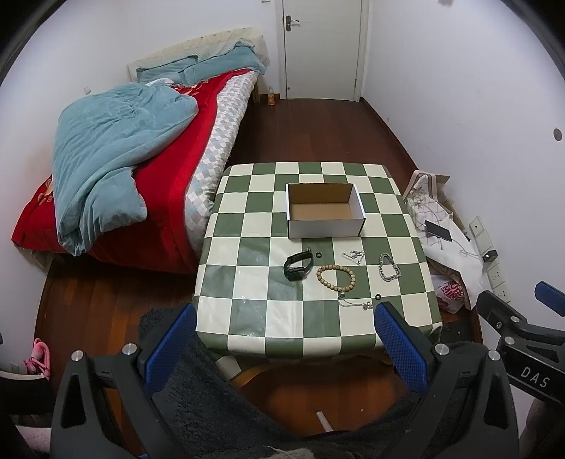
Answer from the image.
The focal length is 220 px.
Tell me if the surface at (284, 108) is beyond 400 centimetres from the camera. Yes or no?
No.
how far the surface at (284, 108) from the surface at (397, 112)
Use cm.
roughly 113.2 centimetres
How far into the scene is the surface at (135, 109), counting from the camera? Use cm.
About 72.5 centimetres.
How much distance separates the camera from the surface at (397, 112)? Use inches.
The depth is 54.0 inches.
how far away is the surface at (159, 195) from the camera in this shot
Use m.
0.564 metres from the camera.
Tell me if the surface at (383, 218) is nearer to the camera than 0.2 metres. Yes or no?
No.
